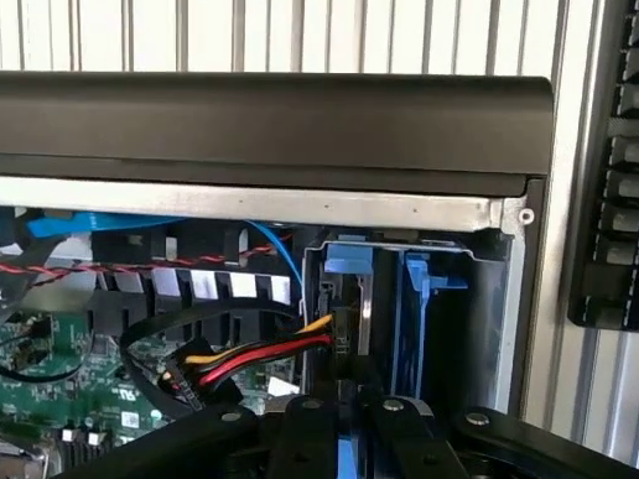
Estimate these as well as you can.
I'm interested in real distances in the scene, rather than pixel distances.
The straight-line distance between pixel 430,86 and pixel 81,380 is 0.329 metres.
Measured from the camera, pixel 622,43 is 0.279 metres away.
The real-world distance between pixel 519,444 and pixel 621,324 is approximately 0.244 metres.
